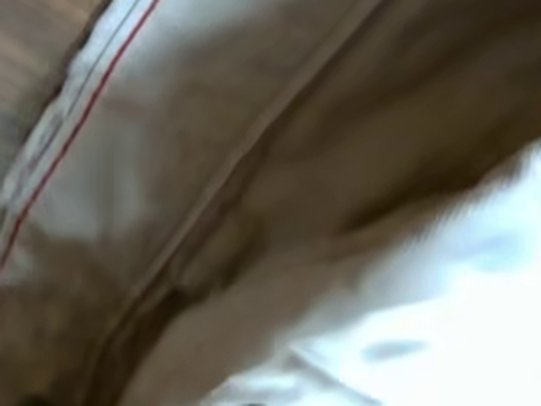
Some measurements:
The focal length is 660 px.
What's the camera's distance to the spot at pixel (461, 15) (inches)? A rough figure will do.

5 inches

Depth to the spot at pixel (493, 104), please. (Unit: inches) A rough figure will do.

5 inches

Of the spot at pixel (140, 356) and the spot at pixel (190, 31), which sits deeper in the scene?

the spot at pixel (140, 356)

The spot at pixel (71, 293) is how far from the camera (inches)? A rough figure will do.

5 inches

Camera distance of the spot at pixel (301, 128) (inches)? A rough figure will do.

5 inches

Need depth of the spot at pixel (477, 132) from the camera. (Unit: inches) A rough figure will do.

5 inches

